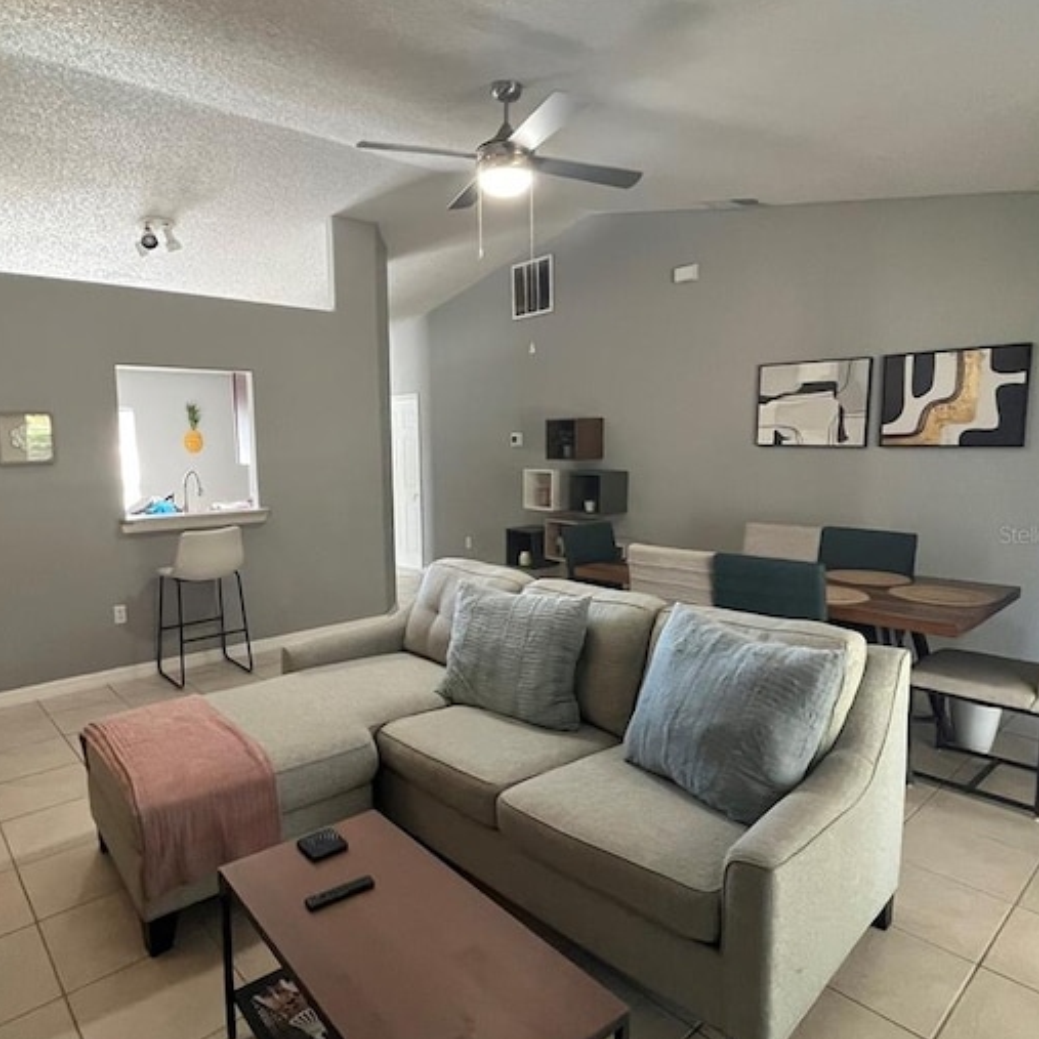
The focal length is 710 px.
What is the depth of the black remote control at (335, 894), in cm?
156.2
